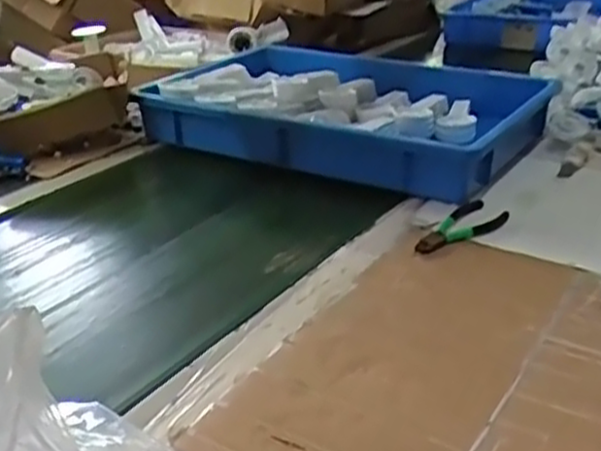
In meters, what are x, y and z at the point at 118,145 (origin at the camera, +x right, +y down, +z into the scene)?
(-0.270, -0.119, 1.131)

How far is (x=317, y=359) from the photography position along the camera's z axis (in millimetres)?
647

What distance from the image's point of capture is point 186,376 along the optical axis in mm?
630

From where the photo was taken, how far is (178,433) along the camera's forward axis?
561mm

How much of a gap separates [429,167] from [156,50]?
710mm

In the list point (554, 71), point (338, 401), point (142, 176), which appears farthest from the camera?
point (554, 71)

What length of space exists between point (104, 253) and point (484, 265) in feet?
1.360

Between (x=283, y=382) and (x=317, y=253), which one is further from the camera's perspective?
(x=317, y=253)

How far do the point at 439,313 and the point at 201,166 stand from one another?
507mm

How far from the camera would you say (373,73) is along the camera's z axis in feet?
4.032

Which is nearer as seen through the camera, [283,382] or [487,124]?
[283,382]

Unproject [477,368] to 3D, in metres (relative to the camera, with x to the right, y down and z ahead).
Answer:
(0.151, 0.122, 0.640)

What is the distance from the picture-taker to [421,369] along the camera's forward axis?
64.5 centimetres

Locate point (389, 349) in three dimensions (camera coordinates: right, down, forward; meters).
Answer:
(0.079, 0.109, 0.663)

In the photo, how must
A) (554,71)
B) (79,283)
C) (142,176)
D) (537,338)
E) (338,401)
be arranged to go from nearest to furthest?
(338,401) → (537,338) → (79,283) → (142,176) → (554,71)

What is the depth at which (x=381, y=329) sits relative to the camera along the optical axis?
2.233 ft

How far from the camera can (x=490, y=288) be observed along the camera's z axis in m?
0.742

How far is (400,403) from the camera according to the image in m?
0.597

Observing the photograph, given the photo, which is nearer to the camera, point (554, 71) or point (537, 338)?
point (537, 338)

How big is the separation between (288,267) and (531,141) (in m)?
0.456

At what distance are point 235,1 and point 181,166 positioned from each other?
1.662 feet

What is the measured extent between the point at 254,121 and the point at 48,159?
30.2 centimetres

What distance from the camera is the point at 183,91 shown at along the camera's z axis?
108.3cm
